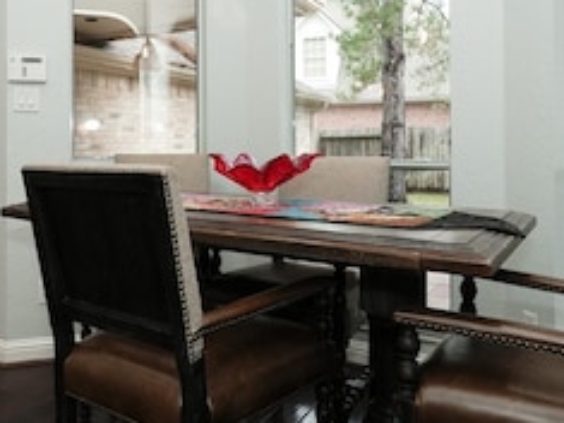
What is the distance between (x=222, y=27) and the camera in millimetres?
3243

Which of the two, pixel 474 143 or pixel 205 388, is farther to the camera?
pixel 474 143

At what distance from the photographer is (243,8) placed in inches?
128

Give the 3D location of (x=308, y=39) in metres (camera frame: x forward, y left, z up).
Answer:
(3.21, -0.14, 1.03)

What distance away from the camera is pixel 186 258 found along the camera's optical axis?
116 cm

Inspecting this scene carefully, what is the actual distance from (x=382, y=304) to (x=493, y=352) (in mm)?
333

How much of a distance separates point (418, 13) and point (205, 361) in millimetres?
2336

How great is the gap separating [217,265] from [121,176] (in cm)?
147

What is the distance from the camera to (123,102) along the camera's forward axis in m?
3.24

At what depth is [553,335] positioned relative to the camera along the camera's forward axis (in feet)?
3.94

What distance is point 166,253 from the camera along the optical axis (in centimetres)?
115

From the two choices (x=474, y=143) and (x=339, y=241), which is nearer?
(x=339, y=241)

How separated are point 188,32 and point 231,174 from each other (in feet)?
5.52

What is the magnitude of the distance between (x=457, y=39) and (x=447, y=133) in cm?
49

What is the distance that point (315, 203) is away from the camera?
221 centimetres

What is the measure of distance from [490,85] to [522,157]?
370 millimetres

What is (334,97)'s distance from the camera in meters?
3.20

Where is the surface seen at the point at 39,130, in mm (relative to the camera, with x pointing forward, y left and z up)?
(2909, 1335, 456)

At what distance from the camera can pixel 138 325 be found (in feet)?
4.16

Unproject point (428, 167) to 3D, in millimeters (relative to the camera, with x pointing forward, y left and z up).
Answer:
(3008, -756, 262)
